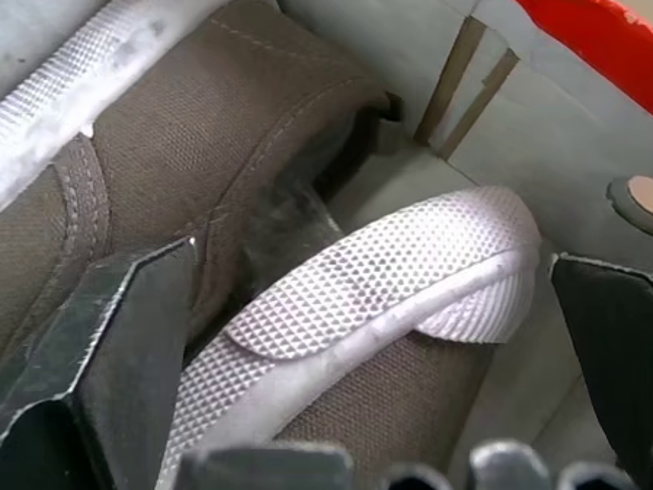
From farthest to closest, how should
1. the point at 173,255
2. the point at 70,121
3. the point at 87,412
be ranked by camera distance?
the point at 70,121 > the point at 173,255 > the point at 87,412

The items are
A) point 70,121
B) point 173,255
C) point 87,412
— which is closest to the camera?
point 87,412

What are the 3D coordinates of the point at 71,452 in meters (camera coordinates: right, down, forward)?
(-0.027, 0.022, 0.061)

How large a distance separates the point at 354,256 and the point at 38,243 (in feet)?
0.194

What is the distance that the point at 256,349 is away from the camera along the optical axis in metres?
0.103

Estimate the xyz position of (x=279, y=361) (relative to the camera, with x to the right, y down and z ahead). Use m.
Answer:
(-0.008, 0.020, 0.101)

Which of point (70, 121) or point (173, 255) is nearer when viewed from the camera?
point (173, 255)

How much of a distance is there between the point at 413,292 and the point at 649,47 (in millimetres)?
54

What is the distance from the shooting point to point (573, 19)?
0.306 feet

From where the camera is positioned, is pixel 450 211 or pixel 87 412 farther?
pixel 450 211

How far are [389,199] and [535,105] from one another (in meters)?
0.052

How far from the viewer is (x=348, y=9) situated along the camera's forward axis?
135mm

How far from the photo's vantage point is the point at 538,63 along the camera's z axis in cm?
10.8

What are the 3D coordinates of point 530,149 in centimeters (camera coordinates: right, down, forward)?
(4.7, -2.2, 13.1)

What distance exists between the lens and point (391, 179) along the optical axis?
6.38 inches

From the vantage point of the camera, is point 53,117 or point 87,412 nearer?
point 87,412

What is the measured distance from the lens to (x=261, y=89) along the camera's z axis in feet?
0.412

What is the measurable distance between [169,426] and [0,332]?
40mm

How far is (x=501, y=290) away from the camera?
0.112 meters

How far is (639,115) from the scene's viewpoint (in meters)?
0.099

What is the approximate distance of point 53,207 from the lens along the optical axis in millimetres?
111

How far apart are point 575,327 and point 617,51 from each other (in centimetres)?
4.6

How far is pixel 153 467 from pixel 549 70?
96mm
